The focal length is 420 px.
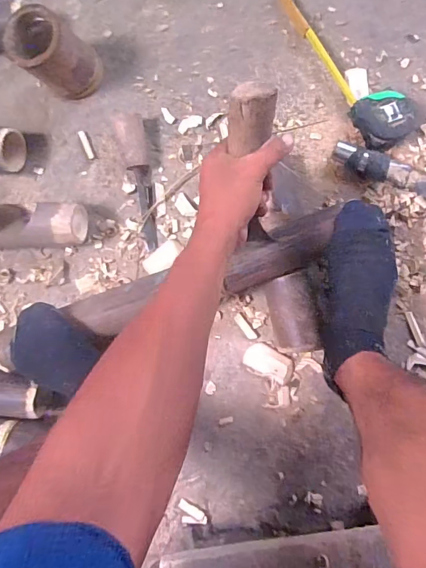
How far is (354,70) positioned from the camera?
0.59 meters

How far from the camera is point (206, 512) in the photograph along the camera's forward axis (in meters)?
0.62

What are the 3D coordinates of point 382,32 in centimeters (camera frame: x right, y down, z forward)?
(26.2, -39.0, 58.7)

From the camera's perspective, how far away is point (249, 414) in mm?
612

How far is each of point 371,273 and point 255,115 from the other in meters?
0.23

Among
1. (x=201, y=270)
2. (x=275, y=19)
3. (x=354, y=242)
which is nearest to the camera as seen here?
(x=201, y=270)

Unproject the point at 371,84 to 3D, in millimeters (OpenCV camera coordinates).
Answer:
(243, -305, 589)

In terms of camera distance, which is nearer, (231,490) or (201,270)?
(201,270)

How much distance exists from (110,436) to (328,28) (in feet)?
2.08

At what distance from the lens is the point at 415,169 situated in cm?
57.6

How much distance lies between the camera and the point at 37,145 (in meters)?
0.67

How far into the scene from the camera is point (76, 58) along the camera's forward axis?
0.58 metres

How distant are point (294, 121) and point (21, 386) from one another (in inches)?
21.54

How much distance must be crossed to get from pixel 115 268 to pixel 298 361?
306 mm

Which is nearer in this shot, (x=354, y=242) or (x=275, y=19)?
(x=354, y=242)

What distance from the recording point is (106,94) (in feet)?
2.10

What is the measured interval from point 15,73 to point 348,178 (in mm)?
561

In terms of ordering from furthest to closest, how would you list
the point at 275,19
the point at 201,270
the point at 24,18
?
the point at 275,19
the point at 24,18
the point at 201,270

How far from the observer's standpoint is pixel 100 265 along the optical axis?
650 millimetres

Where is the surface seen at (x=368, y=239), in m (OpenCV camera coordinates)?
(0.189, -0.054, 0.485)

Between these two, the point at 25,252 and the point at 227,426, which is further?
the point at 25,252

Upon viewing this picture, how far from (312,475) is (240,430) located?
11.3 cm

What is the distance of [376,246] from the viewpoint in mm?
485
